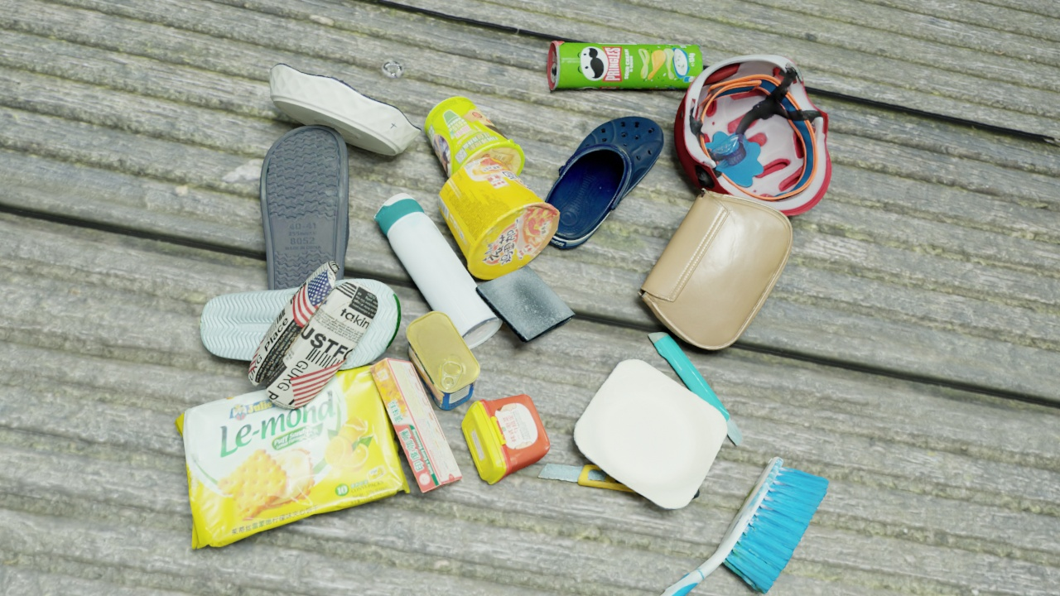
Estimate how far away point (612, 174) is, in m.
1.03
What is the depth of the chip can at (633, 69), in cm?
117.7
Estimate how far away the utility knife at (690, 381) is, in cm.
99.5
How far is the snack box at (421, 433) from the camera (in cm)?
88.2
